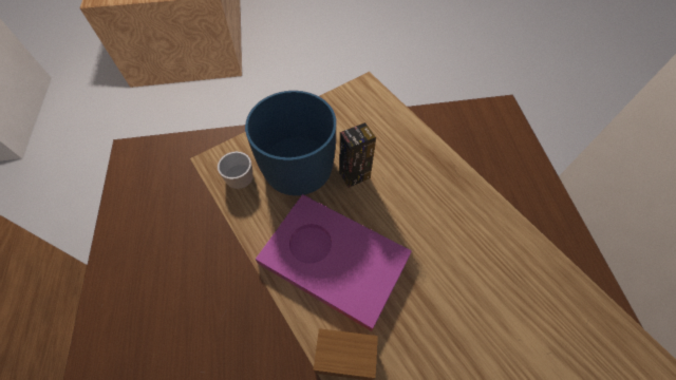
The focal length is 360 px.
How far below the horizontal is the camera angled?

59°

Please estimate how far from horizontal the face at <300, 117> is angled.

87°

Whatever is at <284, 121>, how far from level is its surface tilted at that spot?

86°

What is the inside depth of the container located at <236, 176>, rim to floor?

0.022 m

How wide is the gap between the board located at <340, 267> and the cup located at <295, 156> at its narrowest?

0.004 m

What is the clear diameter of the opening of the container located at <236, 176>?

0.034 m

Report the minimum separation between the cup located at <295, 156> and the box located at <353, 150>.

0.004 m

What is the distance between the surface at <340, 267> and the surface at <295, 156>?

0.151 m

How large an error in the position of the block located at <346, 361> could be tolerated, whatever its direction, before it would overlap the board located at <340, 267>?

0.009 m

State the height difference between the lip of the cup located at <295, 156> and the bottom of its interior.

0.071 m

